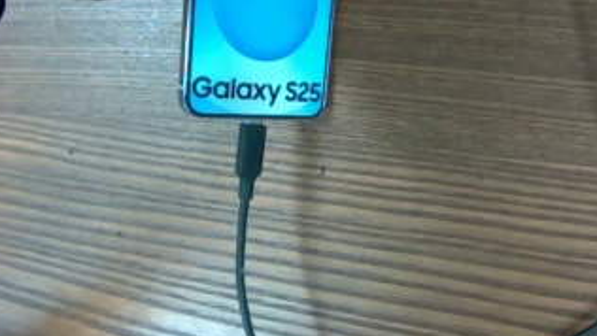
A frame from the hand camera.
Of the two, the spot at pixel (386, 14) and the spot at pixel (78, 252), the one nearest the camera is the spot at pixel (386, 14).
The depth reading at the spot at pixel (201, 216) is three hundred eighteen millimetres.
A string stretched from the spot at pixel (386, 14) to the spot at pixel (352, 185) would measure eighty-one millimetres.
